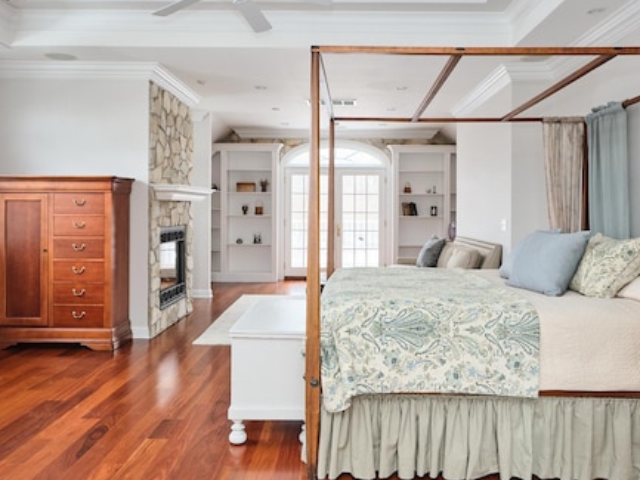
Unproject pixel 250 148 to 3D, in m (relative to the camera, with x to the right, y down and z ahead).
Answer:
(-1.16, -1.54, 8.96)

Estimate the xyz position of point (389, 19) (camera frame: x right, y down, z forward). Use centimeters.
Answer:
(57, -182, 438)

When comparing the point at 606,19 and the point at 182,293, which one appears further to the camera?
the point at 182,293

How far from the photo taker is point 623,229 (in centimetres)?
346

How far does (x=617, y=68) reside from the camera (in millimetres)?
3721

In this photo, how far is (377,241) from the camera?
363 inches

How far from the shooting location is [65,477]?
2.41 m

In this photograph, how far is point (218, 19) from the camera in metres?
4.43

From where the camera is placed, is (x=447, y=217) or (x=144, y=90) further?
(x=447, y=217)

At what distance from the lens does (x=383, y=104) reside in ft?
21.8

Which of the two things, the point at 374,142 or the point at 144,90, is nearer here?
the point at 144,90

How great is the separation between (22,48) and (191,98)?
1906 millimetres

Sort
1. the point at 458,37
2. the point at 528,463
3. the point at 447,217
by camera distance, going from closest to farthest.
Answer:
the point at 528,463
the point at 458,37
the point at 447,217

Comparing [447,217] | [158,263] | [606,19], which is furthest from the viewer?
[447,217]

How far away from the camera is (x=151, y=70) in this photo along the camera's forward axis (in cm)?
499

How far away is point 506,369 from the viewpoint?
2307mm

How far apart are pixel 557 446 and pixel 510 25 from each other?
11.1 ft

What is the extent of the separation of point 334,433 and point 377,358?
1.25ft

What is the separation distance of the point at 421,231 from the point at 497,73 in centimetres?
441

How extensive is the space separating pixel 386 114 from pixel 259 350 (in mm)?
5271

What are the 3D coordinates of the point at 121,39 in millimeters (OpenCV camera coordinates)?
(-1648, -1676, 4476)

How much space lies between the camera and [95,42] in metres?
4.47

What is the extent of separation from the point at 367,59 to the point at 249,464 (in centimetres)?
359
